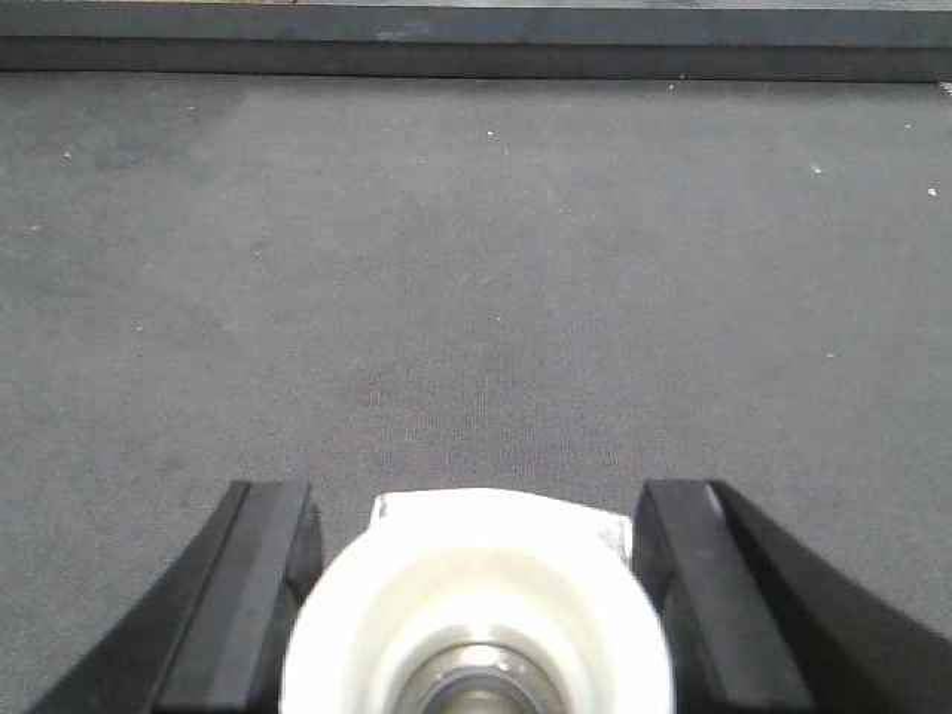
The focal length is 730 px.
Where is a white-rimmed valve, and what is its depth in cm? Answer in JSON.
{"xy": [476, 610], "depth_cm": 9.9}
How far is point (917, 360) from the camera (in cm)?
50.1
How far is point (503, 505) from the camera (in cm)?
10.2
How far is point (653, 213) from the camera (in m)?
0.630
